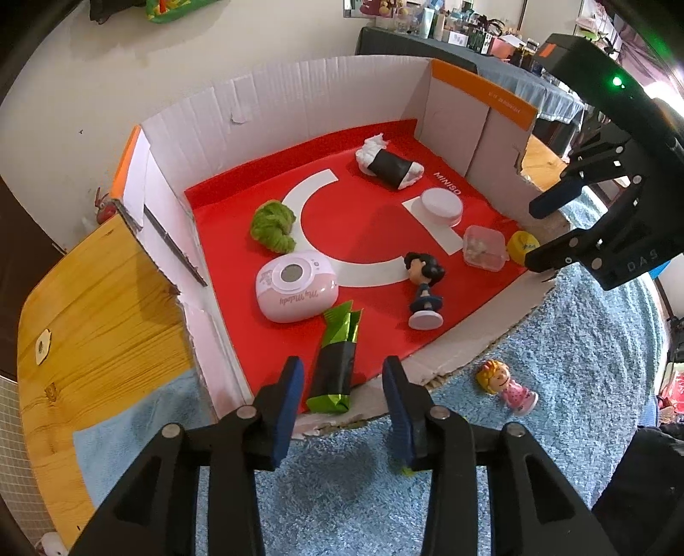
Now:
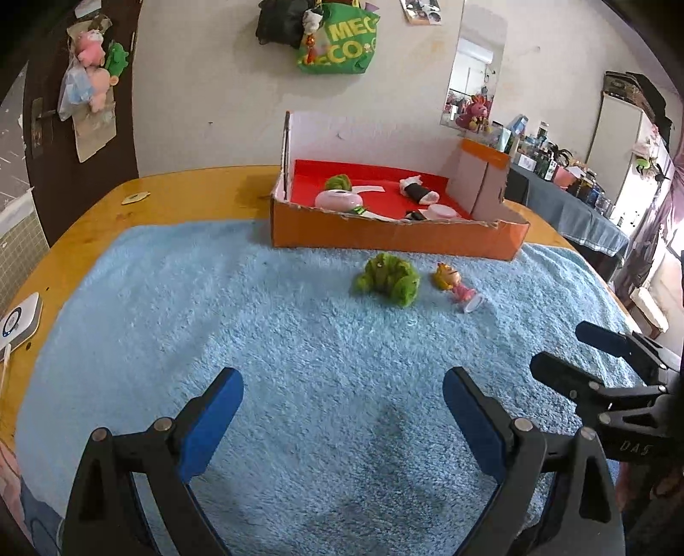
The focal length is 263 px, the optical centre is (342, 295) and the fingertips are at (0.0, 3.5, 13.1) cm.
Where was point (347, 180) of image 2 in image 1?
[284, 215]
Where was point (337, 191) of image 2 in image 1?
[285, 266]
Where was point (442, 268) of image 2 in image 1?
[490, 376]
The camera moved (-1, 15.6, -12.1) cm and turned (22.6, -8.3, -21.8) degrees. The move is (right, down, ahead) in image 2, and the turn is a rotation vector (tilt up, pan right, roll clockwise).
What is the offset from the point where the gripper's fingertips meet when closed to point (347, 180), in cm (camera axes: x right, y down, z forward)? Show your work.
In image 1: (284, 215)
Lens distortion: small
Without the rotation = (284, 215) rotated by (-22.6, 8.3, 21.8) degrees = (337, 312)
Parallax in y = 312 − 180 = 132 px
Pixels from centre = 312 − 295 = 17 px
Depth = (focal length × move down − pixels from centre × move ahead) ÷ parallax = (263 × 15.6 − 17 × (-12.1)) ÷ 132 = (4102.8 − (-205.7)) ÷ 132 = 4308.5 ÷ 132 = 32.6 cm
Right of the camera ≈ 0.7 cm
Down from the camera ≈ -15.4 cm
From the fingertips = (right, down, depth) − fingertips = (0.7, -15.4, 32.6) − (0.0, 3.5, 13.1) = (0.7, -18.9, 19.5) cm
Is that point where the fingertips would close? no
